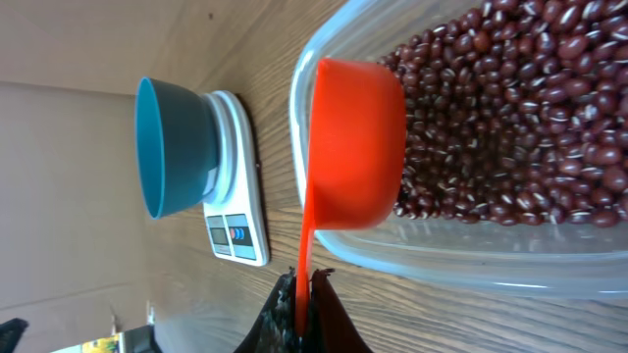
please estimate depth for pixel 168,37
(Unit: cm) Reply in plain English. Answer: The estimated depth of pixel 168,37 from the camera is 67.0 cm.
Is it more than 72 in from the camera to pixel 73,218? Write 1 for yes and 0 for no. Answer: 0
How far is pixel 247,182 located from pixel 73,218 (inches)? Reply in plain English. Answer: Going straight from pixel 247,182 to pixel 73,218 covers 35.4 in.
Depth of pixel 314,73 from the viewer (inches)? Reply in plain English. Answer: Seen from the camera, pixel 314,73 lies at a depth of 6.5 in.
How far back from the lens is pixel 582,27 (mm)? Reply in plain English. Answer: From the viewpoint of this photo, pixel 582,27 is 103 mm away.
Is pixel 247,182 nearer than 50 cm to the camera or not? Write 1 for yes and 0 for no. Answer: 1
